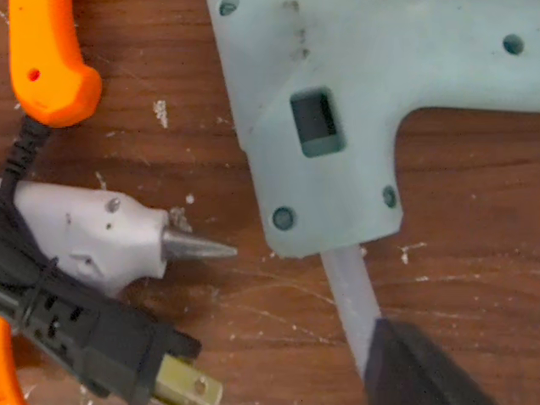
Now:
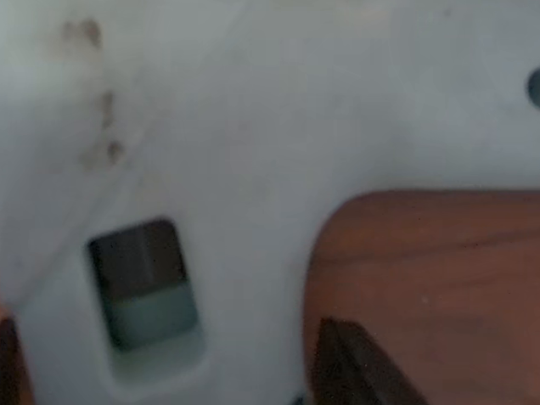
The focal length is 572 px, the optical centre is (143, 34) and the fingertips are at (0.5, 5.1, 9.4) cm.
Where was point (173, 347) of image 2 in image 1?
[330, 141]
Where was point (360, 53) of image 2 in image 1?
[412, 22]
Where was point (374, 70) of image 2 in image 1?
[423, 33]
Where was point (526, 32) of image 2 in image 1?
[502, 18]
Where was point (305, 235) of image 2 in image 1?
[394, 112]
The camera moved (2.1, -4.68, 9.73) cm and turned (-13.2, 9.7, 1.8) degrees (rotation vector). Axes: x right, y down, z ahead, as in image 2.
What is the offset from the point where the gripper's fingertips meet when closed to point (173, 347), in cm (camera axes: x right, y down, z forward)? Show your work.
Same point in image 1: (330, 141)
Lens distortion: small
Without the rotation = (330, 141) rotated by (13.2, -9.7, -1.8) degrees = (226, 2)
Parallax in y = 2 − 347 = -345 px
Pixels from centre = 2 − 34 = -32 px
Depth = (focal length × move down − pixels from centre × move ahead) ÷ parallax = (572 × (-4.68) − (-32) × 9.73) ÷ (-345) = (-2676.96 − (-311.36)) ÷ (-345) = -2365.6 ÷ (-345) = 6.9 cm
Right of the camera ≈ 0.4 cm
Down from the camera ≈ 3.5 cm
From the fingertips = (right, down, depth) − fingertips = (0.4, 3.5, 6.9) − (0.5, 5.1, 9.4) = (-0.1, -1.6, -2.5) cm
Between the fingers? no
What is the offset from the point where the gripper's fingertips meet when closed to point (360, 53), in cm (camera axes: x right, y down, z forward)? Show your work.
Same point in image 1: (412, 22)
Lens distortion: small
Without the rotation = (412, 22) rotated by (13.2, -9.7, -1.8) degrees = (305, -115)
Parallax in y = -115 − 53 = -168 px
Pixels from centre = -115 − 34 = -149 px
Depth = (focal length × move down − pixels from centre × move ahead) ÷ parallax = (572 × (-4.68) − (-149) × 9.73) ÷ (-168) = (-2676.96 − (-1449.77)) ÷ (-168) = -1227.19 ÷ (-168) = 7.3 cm
Right of the camera = (x − centre x) × depth ÷ focal length = (360 − 143) × 7.3 ÷ 572 = 2.8 cm
Down from the camera = (y − centre y) × depth ÷ focal length = (53 − 34) × 7.3 ÷ 572 = 0.2 cm
From the fingertips = (right, down, depth) − fingertips = (2.8, 0.2, 7.3) − (0.5, 5.1, 9.4) = (2.3, -4.9, -2.1) cm
Between the fingers? no
